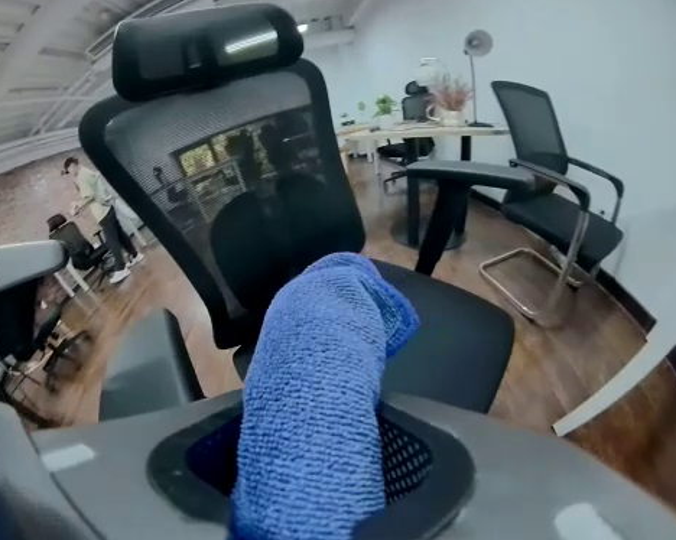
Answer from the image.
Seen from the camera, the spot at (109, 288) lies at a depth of 191.9 cm.
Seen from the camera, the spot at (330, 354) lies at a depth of 6.8 cm.
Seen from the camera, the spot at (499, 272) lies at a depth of 115.6 cm.
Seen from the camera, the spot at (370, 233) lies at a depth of 173.2 cm.
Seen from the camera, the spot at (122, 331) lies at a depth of 122.2 cm.
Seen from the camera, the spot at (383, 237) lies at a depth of 164.1 cm.
